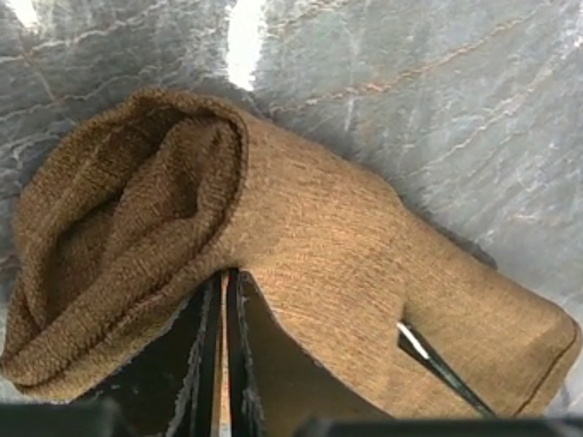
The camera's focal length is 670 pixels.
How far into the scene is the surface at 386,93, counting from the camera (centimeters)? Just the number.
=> 18.1
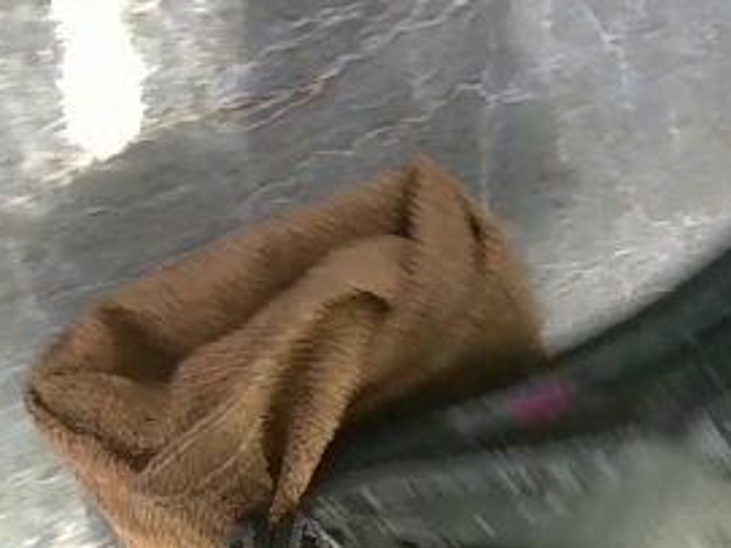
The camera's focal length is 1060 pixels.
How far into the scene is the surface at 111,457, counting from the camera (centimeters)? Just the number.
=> 14.3
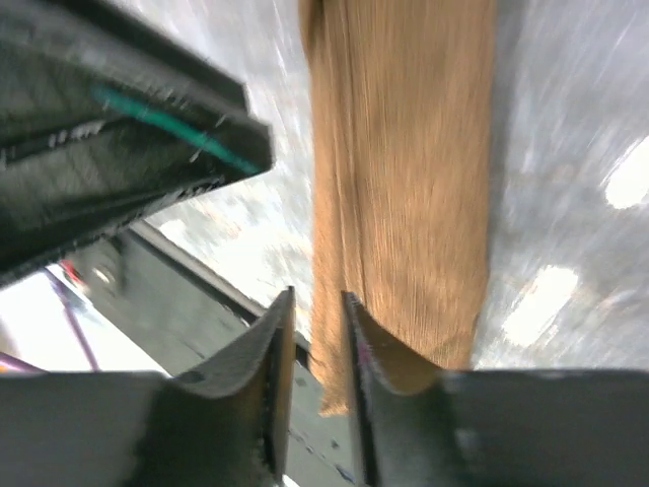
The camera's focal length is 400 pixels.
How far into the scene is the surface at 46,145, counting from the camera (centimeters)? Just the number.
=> 8.1
